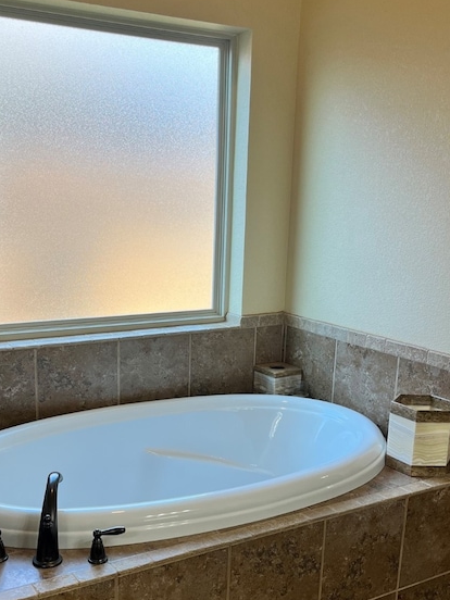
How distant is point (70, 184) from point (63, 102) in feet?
0.97

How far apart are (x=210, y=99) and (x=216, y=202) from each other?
16.7 inches

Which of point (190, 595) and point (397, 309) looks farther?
point (397, 309)

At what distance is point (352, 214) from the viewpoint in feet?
9.12

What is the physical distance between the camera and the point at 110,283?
2797 millimetres

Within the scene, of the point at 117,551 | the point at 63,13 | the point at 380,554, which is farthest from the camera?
the point at 63,13

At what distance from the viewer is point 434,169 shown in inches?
96.2

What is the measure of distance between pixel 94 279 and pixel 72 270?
100 mm

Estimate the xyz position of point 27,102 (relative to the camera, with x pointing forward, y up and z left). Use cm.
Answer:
(255, 72, 72)

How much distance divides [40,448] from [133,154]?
4.02 feet

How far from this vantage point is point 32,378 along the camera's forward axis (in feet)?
8.22

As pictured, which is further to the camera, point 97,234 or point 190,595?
point 97,234

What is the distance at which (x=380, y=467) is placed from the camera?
2308 mm

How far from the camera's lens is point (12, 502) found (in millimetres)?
2138

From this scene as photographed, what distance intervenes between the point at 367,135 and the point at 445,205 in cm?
47

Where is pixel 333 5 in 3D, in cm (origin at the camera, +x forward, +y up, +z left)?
(281, 113, -42)

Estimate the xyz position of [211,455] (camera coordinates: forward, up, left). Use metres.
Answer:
(2.72, -0.63, 0.05)

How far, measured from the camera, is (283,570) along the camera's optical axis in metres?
1.89

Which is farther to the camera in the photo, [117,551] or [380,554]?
[380,554]

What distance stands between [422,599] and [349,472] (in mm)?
540

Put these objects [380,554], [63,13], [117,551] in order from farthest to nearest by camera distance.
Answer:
[63,13], [380,554], [117,551]

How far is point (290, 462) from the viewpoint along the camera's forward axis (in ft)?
8.91

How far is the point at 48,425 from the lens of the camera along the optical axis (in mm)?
2416
